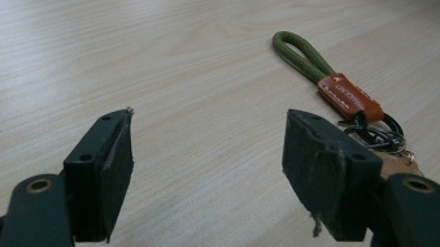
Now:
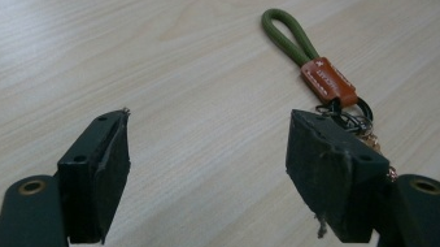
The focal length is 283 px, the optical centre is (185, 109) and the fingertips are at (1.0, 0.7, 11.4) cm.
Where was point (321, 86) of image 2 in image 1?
[342, 100]
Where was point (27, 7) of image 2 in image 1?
[35, 22]
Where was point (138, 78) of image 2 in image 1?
[144, 87]
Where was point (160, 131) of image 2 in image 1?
[166, 140]
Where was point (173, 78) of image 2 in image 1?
[181, 89]
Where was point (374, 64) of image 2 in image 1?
[394, 85]
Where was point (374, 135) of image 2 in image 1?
[409, 152]
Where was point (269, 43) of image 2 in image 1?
[281, 62]
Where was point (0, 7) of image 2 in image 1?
[9, 21]
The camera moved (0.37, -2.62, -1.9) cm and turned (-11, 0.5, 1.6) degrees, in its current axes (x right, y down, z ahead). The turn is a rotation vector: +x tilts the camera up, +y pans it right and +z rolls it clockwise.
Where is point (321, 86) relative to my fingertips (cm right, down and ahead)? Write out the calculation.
Same point in image 1: (342, 100)
Lens distortion: small
Corrected for the turn = (342, 100) rotated by (11, -0.5, -1.6) degrees = (342, 40)
Parallax in y = 40 − 86 = -46 px
Pixels from centre = 40 − 109 = -69 px
Depth = (focal length × move down − pixels from centre × move ahead) / parallax = (283 × (-2.62) − (-69) × (-1.9)) / (-46) = (-741.46 − 131.1) / (-46) = -872.56 / (-46) = 19.0 cm
Right of the camera = (x − centre x) × depth / focal length = (321 − 185) × 19.0 / 283 = 9.1 cm
Down from the camera = (y − centre y) × depth / focal length = (86 − 109) × 19.0 / 283 = -1.5 cm
From the fingertips = (right, down, depth) − fingertips = (9.1, -1.5, 19.0) − (1.0, 0.7, 11.4) = (8.1, -2.2, 7.6) cm
Is that point where the fingertips would close? no
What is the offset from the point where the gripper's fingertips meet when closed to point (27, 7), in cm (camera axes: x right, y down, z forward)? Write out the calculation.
Same point in image 1: (35, 22)
Lens distortion: small
Corrected for the turn = (35, 22) rotated by (11, -0.5, -1.6) degrees = (16, -38)
Parallax in y = -38 − 7 = -45 px
Pixels from centre = -38 − 109 = -147 px
Depth = (focal length × move down − pixels from centre × move ahead) / parallax = (283 × (-2.62) − (-147) × (-1.9)) / (-45) = (-741.46 − 279.3) / (-45) = -1020.76 / (-45) = 22.7 cm
Right of the camera ≈ -12.8 cm
Down from the camera ≈ -8.3 cm
From the fingertips = (right, down, depth) − fingertips = (-12.8, -8.3, 22.7) − (1.0, 0.7, 11.4) = (-13.8, -9.0, 11.3) cm
Is that point where the fingertips would close? no
